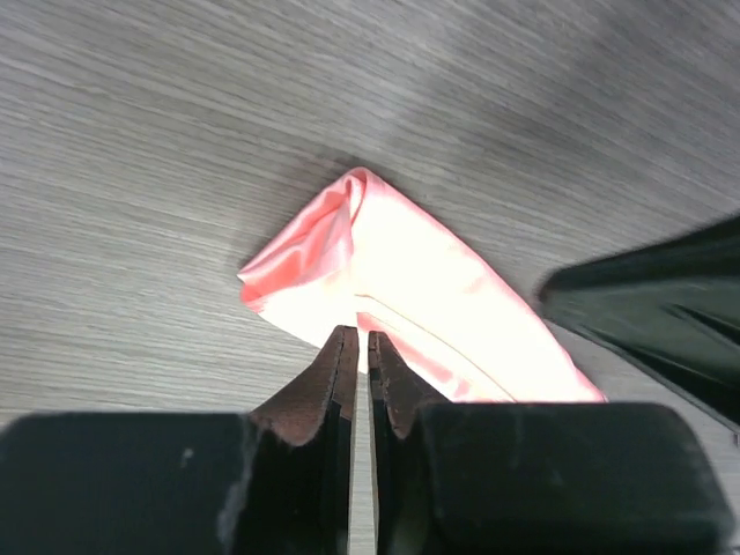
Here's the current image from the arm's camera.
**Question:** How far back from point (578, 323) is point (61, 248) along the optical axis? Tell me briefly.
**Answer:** Close to 2.9 centimeters.

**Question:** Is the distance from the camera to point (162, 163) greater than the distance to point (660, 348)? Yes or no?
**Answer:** yes

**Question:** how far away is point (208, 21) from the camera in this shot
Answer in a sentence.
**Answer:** I'd say 15.4 centimeters.

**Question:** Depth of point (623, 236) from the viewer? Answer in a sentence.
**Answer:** Point (623, 236) sits about 25.6 centimeters away.

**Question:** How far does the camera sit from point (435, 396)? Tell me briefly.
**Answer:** Around 8.8 centimeters.

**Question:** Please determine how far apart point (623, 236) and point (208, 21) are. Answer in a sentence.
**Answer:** That's roughly 23.3 centimeters.

